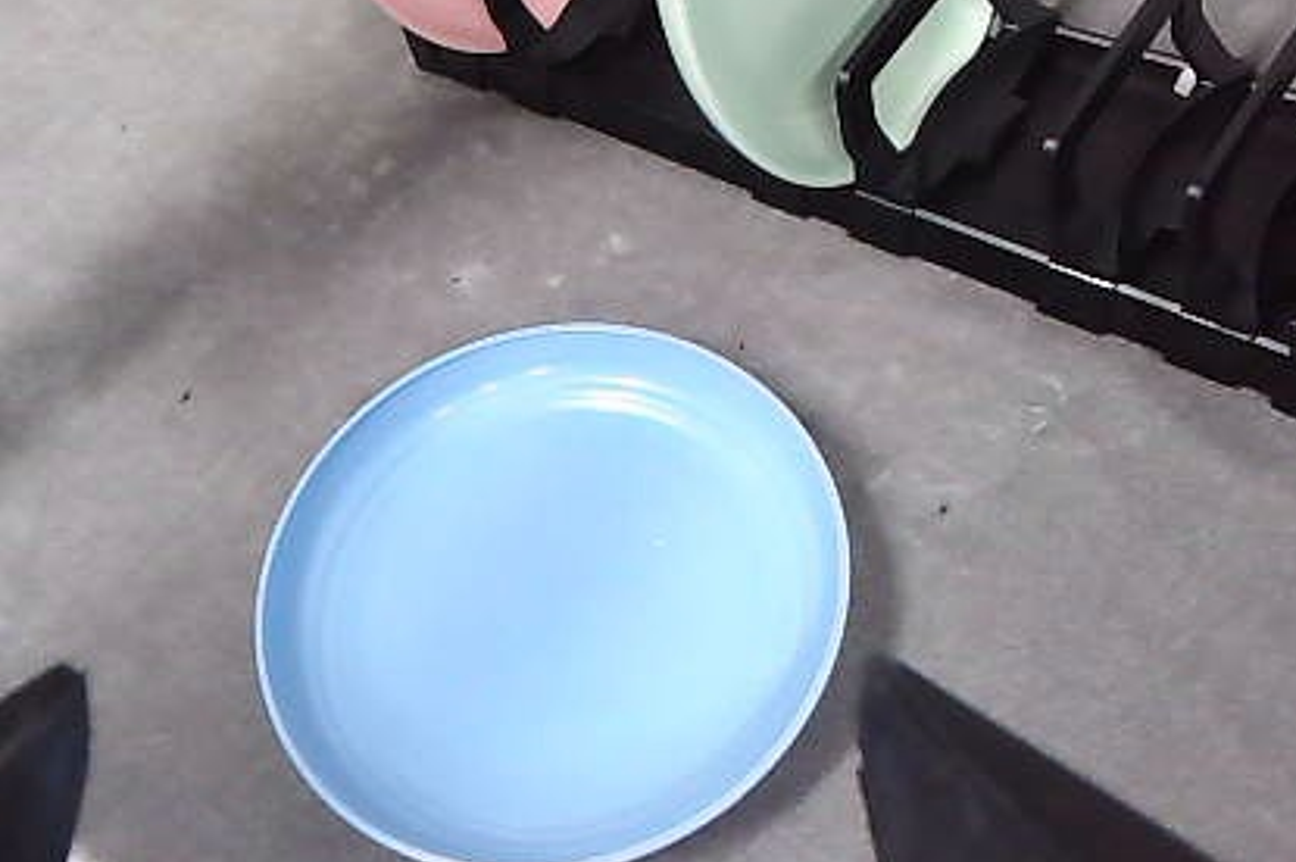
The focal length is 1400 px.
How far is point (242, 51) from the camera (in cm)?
70.3
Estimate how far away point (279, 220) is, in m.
0.628
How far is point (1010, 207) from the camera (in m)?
0.502
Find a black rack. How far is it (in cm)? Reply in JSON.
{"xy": [1206, 210], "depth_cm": 43.1}
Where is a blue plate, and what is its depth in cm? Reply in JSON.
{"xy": [554, 585], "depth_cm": 47.7}
